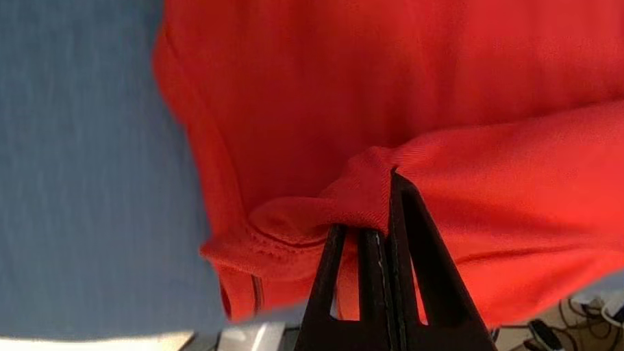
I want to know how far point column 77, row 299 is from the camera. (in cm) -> 19 cm.
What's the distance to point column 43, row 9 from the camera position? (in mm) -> 134 mm.
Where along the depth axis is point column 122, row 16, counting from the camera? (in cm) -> 14 cm.
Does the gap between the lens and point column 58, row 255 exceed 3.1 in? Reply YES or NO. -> YES.
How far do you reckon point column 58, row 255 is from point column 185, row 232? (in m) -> 0.05 m.
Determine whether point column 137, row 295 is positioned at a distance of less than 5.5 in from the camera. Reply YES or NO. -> NO.
